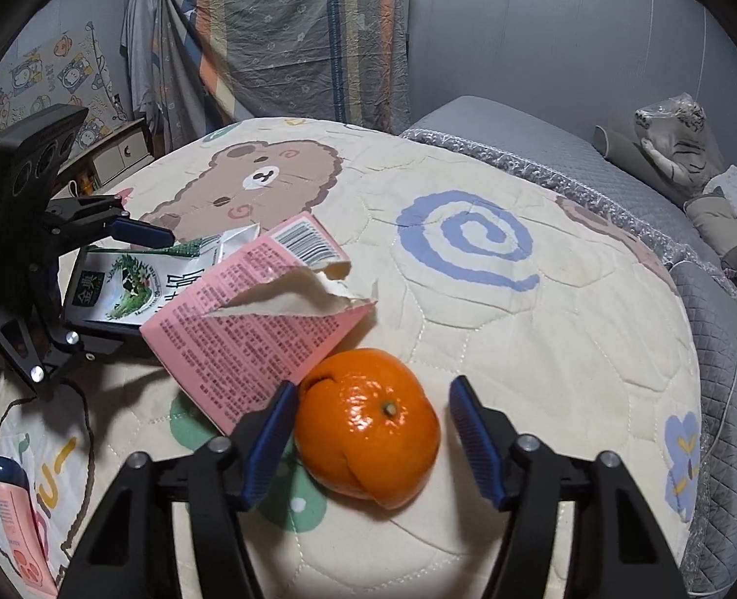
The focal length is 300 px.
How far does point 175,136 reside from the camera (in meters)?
1.565

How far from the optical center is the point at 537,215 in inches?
9.08

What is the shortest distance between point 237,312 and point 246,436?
47mm

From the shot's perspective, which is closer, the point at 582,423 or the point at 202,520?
the point at 202,520

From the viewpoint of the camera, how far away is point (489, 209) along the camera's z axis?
0.232 metres

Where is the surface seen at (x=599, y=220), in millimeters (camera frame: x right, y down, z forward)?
(240, -85, 237)

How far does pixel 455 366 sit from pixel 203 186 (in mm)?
294

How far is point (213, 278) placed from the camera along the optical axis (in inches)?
4.25

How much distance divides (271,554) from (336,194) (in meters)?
0.251

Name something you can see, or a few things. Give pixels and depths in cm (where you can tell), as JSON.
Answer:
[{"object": "pink tube", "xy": [16, 530]}, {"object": "small cabinet", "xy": [114, 155]}, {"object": "torn pink carton", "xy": [256, 314], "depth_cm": 10.9}, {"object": "wrapped plush tiger", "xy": [677, 143]}]

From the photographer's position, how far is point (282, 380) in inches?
4.26

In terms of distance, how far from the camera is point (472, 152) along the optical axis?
0.718 m

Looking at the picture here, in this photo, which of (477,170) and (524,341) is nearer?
(524,341)

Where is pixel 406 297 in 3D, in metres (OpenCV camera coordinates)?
(0.021, -0.001, 0.169)

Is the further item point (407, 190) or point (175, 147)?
point (175, 147)

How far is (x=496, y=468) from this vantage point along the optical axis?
65 mm

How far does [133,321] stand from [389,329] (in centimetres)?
13.9

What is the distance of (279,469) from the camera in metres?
0.108
